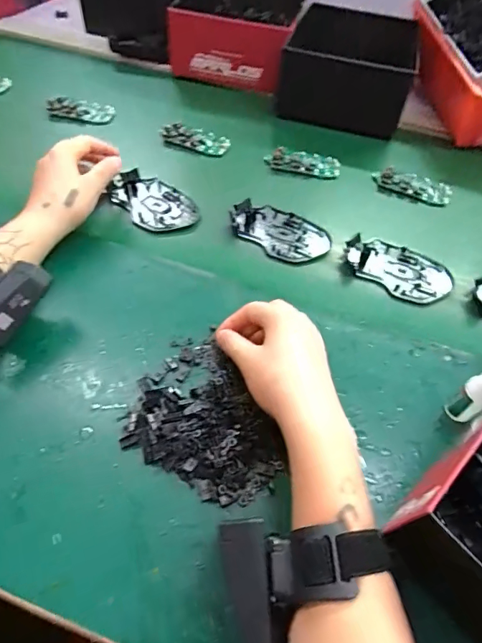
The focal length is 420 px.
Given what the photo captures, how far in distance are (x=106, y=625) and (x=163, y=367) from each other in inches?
7.09

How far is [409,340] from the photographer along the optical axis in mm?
399

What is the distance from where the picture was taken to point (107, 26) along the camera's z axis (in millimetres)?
803

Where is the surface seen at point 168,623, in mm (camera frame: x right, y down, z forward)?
(-45, 188, 262)

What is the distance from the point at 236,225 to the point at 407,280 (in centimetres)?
19.6

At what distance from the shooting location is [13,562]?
0.279 meters

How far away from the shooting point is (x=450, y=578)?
27.6cm

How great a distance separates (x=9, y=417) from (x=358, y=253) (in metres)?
0.372

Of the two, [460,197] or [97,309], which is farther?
[460,197]

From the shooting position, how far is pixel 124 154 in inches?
23.48

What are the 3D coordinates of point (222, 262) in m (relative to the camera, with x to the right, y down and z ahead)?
(-0.020, -0.064, 0.454)

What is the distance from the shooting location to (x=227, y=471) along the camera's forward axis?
0.309 meters

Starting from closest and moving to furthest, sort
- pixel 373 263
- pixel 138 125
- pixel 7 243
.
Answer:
pixel 7 243 → pixel 373 263 → pixel 138 125

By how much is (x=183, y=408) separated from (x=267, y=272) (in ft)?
0.590

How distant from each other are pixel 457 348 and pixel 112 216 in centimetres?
39.5

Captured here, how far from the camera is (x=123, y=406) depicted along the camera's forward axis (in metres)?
0.343

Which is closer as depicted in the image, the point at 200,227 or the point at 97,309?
the point at 97,309

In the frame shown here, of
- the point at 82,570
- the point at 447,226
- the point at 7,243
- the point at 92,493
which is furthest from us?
the point at 447,226

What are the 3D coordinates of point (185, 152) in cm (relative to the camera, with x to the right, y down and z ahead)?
(-7.6, -23.1, 57.5)

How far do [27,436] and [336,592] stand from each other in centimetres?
24.5

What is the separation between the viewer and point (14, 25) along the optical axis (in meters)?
0.813

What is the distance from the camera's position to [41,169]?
417 millimetres

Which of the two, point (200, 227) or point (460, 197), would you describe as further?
point (460, 197)
